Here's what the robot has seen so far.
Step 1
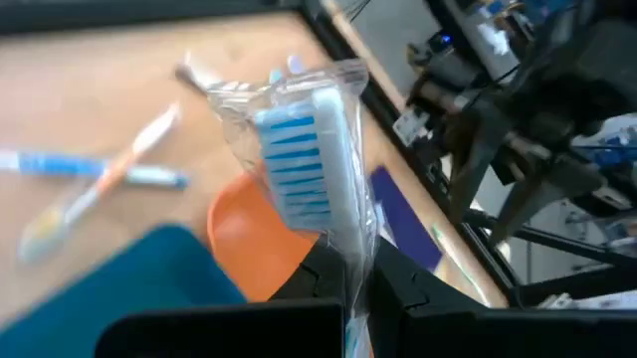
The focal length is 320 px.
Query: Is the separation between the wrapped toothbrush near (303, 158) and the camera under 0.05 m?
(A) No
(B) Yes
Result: (A)
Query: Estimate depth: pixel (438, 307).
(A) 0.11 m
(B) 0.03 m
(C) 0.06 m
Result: (C)
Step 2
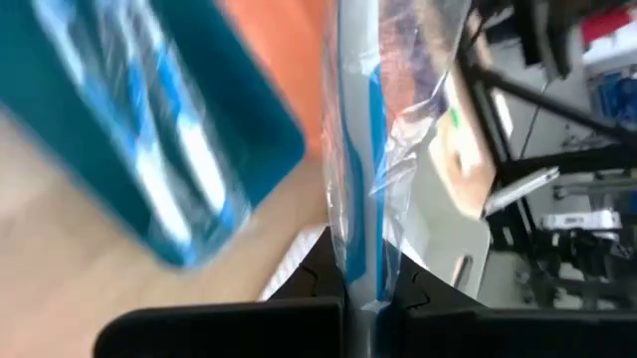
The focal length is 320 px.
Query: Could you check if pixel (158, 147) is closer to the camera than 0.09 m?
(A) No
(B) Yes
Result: (A)
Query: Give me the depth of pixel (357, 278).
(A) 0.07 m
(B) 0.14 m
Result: (A)
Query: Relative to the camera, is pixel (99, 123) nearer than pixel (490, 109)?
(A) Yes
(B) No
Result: (A)
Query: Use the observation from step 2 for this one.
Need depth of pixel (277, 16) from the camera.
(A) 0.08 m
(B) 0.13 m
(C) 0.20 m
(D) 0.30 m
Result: (D)
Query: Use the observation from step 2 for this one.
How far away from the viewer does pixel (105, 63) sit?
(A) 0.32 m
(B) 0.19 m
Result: (B)
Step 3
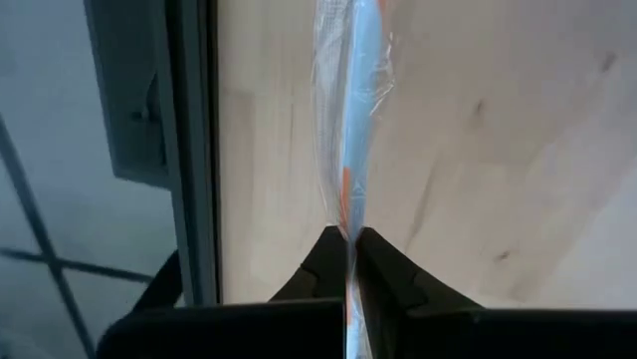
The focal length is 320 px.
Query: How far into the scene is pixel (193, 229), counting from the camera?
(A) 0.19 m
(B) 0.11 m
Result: (A)
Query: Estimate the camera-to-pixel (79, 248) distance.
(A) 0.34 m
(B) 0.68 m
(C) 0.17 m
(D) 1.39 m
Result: (D)
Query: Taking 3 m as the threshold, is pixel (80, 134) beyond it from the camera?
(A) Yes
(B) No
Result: (B)
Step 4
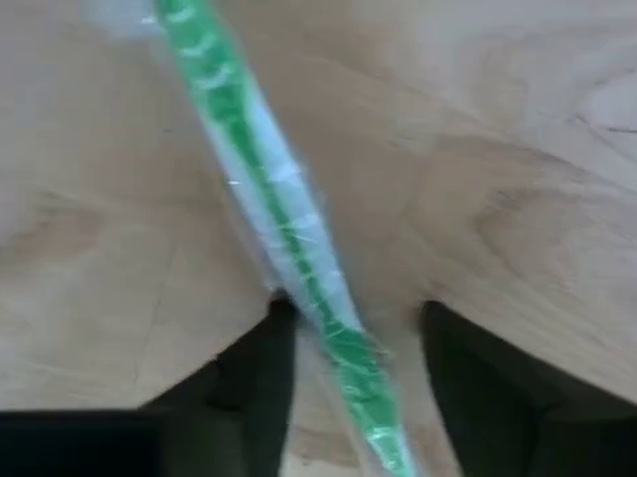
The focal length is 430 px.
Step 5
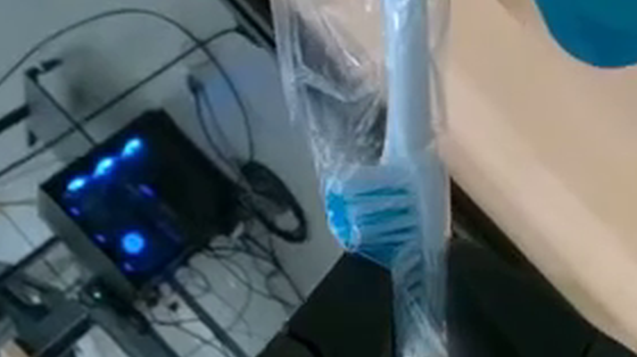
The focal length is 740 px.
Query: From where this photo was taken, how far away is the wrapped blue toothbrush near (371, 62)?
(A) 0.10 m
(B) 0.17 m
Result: (A)
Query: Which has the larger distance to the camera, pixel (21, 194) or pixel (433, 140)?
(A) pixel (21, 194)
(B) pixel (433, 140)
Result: (A)
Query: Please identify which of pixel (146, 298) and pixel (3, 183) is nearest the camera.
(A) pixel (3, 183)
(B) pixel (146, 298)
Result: (B)
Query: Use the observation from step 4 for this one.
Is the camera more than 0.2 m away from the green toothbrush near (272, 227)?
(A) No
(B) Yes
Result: (A)
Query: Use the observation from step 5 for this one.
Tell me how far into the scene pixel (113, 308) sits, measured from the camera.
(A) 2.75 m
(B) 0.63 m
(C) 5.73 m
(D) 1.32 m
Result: (A)
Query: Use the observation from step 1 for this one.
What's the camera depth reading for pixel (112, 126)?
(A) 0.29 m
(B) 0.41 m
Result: (A)
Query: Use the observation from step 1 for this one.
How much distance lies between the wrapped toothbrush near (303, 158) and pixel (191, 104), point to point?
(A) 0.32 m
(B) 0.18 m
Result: (A)
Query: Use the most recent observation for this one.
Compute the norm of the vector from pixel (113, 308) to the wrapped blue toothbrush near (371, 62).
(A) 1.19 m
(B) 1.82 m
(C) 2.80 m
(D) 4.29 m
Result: (C)
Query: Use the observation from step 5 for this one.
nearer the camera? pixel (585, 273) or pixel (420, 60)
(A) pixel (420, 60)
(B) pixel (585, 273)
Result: (A)
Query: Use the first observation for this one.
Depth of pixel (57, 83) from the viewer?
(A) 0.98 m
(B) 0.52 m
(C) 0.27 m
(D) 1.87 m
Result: (C)
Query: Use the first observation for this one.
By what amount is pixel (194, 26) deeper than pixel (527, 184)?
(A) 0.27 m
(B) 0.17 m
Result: (B)
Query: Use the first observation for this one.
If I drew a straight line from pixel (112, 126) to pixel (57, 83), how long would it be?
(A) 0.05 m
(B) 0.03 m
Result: (A)
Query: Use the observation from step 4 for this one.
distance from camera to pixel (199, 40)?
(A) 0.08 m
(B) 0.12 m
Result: (A)
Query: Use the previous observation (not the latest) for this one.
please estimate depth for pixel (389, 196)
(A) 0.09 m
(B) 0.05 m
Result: (A)
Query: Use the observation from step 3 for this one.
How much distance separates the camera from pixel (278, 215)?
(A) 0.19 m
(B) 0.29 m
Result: (A)
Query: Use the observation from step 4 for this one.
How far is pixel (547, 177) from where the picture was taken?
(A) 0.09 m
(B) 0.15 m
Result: (A)
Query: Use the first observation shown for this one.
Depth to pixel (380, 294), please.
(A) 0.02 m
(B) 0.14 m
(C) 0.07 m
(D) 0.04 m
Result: (C)
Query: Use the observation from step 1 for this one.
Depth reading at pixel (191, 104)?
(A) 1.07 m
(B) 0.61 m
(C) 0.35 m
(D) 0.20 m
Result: (C)
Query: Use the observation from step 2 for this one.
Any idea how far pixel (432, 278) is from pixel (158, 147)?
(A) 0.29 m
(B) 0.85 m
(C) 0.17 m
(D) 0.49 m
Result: (C)
